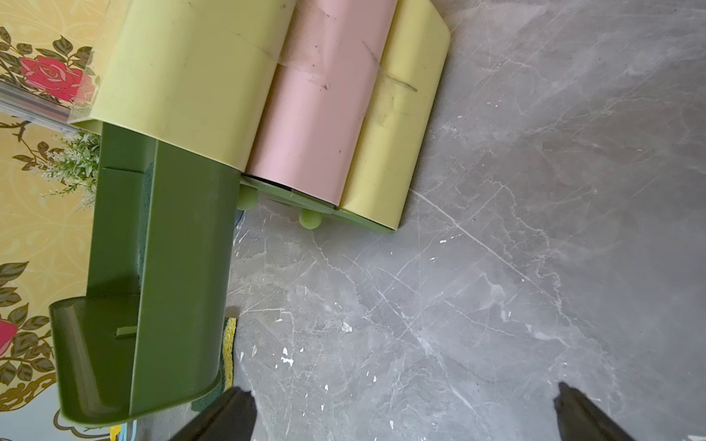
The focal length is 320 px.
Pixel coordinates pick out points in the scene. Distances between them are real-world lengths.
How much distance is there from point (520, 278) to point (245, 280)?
1.278 ft

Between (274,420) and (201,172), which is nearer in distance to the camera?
(201,172)

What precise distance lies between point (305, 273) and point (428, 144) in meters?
0.20

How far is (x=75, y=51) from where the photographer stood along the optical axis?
614mm

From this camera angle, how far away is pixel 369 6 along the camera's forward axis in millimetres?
237

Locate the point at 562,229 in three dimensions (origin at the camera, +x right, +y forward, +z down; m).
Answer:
(0.148, 0.209, 0.006)

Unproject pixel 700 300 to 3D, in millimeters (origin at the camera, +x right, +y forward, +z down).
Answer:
(190, 151, 41)

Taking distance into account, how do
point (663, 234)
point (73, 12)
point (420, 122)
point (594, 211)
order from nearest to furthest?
point (663, 234) < point (594, 211) < point (420, 122) < point (73, 12)

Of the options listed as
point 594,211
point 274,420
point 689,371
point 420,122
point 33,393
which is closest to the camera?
point 689,371

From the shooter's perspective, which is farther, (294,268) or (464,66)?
(294,268)

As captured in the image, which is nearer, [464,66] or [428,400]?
[428,400]

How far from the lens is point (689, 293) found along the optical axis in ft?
0.51

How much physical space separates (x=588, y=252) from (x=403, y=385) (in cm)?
17.3

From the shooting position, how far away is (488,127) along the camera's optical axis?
0.27 metres

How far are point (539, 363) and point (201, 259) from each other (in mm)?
218

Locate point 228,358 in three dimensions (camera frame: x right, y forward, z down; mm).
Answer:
(-164, 460, 174)

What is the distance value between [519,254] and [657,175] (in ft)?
0.31

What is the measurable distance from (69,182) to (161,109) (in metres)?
0.43

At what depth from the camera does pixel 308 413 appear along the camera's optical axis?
33.7cm

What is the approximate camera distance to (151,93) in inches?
6.60

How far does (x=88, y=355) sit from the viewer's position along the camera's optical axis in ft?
0.76

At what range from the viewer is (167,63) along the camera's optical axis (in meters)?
0.17

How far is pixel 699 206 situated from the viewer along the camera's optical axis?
6.31 inches
